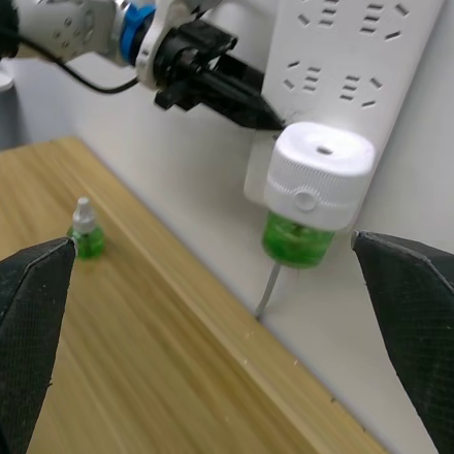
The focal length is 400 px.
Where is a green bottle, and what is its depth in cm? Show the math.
Position in the image: (86, 232)
Edge pixels: (75, 210), (95, 257)
Apparent size = √((95 - 75)² + (257 - 210)²) = 51 px
Actual size ≈ 6.7 cm
Distance from the camera = focal length · actual size / apparent size = 400 · 6.7 / 51 = 52.5 cm
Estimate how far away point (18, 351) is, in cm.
6.8
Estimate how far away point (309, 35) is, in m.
0.27
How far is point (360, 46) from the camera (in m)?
0.25
